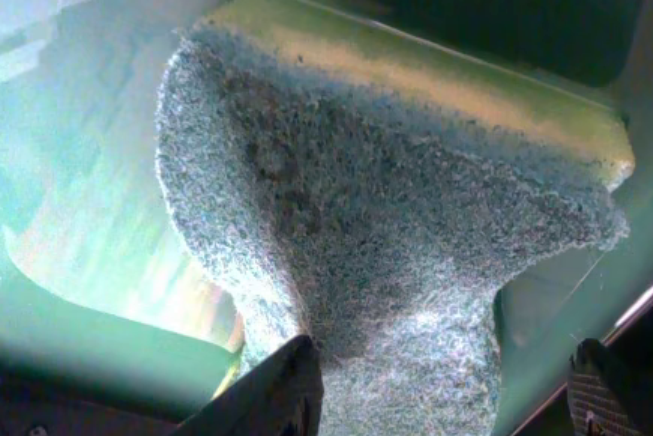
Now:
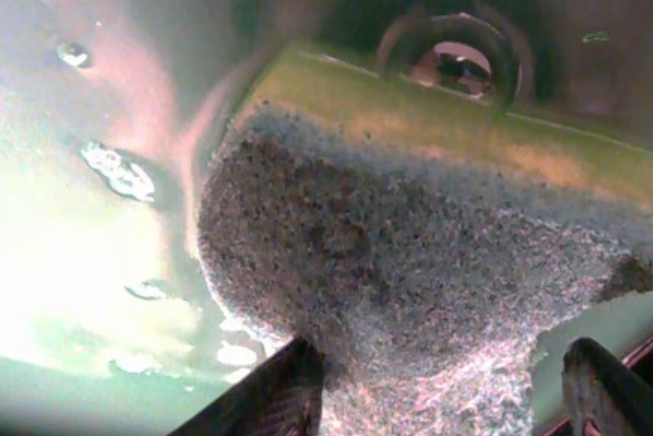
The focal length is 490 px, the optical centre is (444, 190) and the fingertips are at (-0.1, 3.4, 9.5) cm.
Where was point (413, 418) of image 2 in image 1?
[366, 365]
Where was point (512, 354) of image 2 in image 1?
[466, 310]
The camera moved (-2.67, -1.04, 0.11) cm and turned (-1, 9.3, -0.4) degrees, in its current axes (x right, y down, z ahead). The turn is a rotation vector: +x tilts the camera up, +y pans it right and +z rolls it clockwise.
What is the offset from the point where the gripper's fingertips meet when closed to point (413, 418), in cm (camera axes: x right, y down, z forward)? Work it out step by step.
In image 1: (366, 365)
Lens distortion: small
Without the rotation = (366, 365) rotated by (1, -9.3, 0.4) degrees = (281, 361)
Disparity in x = 281 - 413 = -132 px
Pixels from centre = 281 - 444 = -163 px
Depth = (focal length * move right - pixels from centre * move ahead) / disparity = (490 * (-2.67) - (-163) * 0.11) / (-132) = (-1308.3 - (-17.93)) / (-132) = -1290.37 / (-132) = 9.8 cm
Right of the camera = (x - centre x) * depth / focal length = (413 - 444) * 9.8 / 490 = -0.6 cm
Down from the camera = (y - centre y) * depth / focal length = (418 - 190) * 9.8 / 490 = 4.6 cm
Offset = (right, down, depth) - fingertips = (-0.6, 4.6, 9.8) - (-0.1, 3.4, 9.5) = (-0.5, 1.2, 0.3) cm
If I closed now, would that point be between the fingertips? maybe
